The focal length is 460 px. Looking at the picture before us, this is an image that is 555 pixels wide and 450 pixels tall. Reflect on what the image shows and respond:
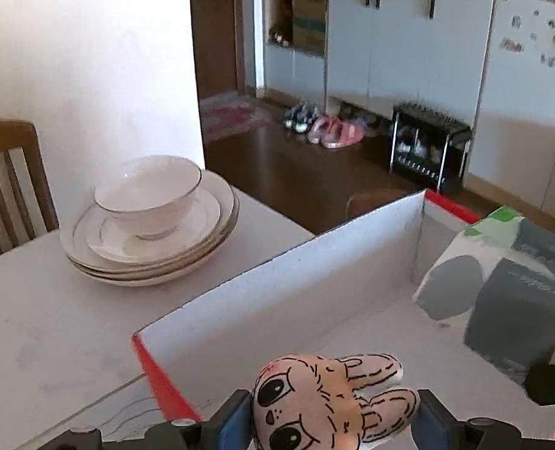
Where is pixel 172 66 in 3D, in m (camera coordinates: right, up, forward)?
(-0.281, 0.422, 1.144)

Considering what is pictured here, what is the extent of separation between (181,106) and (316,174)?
113.3cm

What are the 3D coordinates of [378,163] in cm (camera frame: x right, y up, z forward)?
(51.0, 32.6, 232.3)

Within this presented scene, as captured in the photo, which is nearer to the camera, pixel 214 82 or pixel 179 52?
pixel 179 52

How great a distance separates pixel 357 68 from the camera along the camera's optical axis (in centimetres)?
255.0

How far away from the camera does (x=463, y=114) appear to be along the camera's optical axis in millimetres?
2017

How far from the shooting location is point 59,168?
44.46 inches

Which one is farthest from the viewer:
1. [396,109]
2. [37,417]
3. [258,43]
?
[258,43]

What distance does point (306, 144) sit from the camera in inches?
100.43

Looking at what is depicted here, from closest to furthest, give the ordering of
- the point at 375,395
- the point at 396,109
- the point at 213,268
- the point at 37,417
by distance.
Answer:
the point at 375,395, the point at 37,417, the point at 213,268, the point at 396,109

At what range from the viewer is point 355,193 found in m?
2.086

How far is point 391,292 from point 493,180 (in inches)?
71.69

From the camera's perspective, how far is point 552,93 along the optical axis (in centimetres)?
156.5

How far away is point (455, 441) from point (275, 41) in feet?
10.584

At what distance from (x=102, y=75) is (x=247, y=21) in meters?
2.075

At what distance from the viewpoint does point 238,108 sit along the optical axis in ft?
9.986

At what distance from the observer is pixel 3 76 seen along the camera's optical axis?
94.3cm

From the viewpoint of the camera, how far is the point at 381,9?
222.1 centimetres

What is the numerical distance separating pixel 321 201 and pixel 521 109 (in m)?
0.976

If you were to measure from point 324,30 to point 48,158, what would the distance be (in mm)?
2103

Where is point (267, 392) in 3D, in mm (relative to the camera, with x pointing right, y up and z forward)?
(-3, -48, 125)

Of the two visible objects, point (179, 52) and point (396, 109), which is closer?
point (179, 52)

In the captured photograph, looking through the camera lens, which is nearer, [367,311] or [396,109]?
[367,311]
